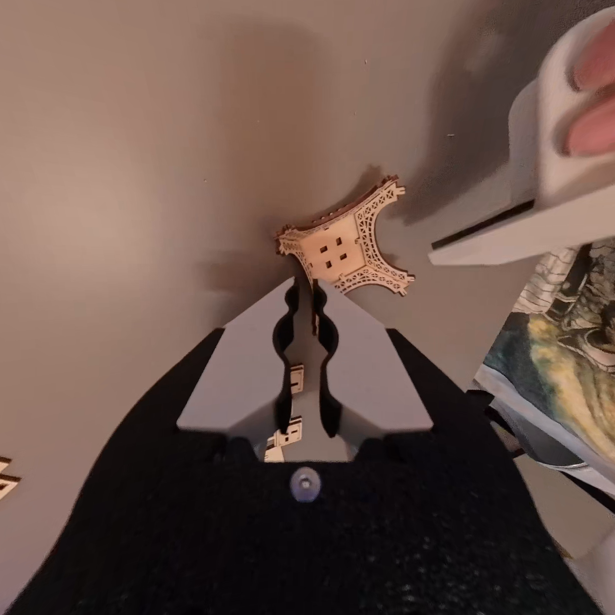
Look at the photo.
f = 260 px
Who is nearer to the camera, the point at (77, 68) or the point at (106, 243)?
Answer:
The point at (77, 68).
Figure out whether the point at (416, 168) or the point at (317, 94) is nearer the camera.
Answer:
The point at (317, 94).
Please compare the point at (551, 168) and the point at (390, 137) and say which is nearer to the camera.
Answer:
The point at (551, 168).
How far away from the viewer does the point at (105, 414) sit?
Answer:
155mm.
